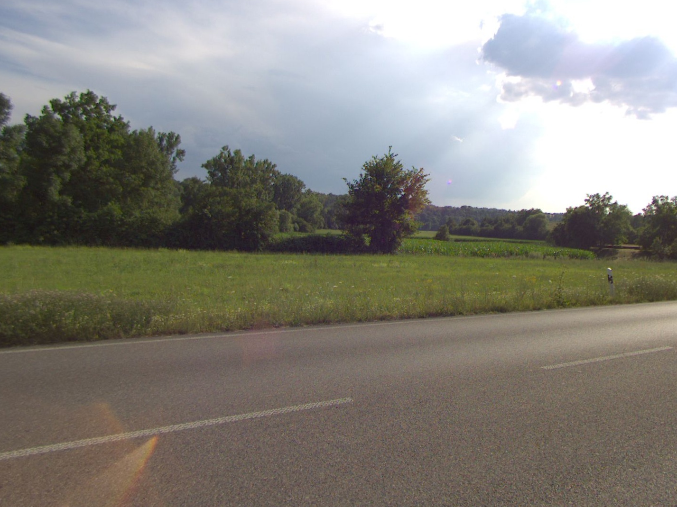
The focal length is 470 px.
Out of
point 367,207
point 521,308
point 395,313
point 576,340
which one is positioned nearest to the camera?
point 576,340

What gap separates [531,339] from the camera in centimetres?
757

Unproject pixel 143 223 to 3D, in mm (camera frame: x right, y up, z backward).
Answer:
(-15269, 2235, -37582)

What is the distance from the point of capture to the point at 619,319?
9.83 m

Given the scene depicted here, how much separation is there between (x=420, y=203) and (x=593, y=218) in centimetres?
4430

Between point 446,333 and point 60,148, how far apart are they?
123 ft

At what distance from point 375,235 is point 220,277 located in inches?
1158

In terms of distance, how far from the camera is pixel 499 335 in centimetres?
777

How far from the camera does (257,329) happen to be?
26.3 ft

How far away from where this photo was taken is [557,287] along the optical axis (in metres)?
13.8

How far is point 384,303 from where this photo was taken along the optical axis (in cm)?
1058

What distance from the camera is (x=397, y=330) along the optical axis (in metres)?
8.06

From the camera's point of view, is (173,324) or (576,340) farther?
(173,324)

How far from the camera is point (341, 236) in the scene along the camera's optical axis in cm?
4134

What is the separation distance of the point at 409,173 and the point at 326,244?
955 centimetres

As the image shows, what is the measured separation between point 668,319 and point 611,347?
13.8 ft

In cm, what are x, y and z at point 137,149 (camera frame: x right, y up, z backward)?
(-1709, 854, -4088)

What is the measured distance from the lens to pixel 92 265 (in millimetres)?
16790

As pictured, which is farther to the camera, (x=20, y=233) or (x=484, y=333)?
(x=20, y=233)

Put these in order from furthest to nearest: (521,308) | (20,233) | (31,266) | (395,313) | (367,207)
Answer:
(367,207), (20,233), (31,266), (521,308), (395,313)

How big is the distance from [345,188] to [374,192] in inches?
134

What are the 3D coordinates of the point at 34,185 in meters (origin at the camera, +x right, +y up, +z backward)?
(-24.06, 5.20, -38.61)

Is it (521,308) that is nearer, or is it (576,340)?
(576,340)
